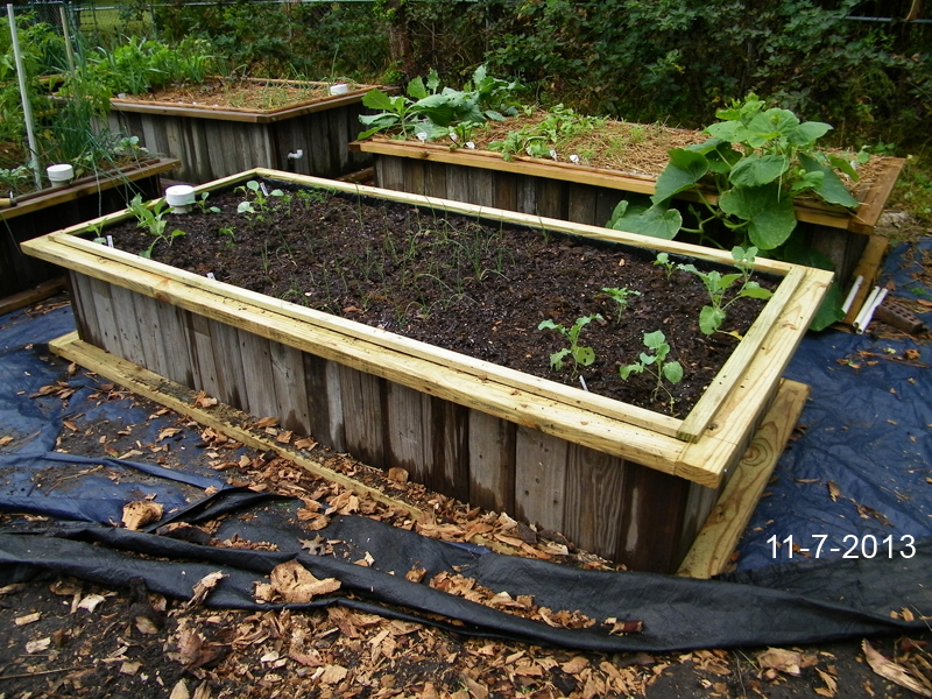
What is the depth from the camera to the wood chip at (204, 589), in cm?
175.1
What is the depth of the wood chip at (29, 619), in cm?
183.4
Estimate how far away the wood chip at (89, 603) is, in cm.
173.9
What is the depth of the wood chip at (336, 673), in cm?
163.8
